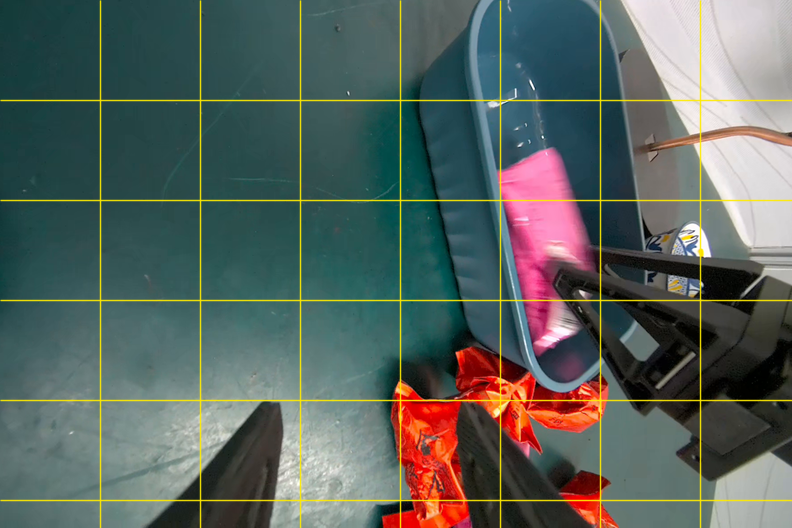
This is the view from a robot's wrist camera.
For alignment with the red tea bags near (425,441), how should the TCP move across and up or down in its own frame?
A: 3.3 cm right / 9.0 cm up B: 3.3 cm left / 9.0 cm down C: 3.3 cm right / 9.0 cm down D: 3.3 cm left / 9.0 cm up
C

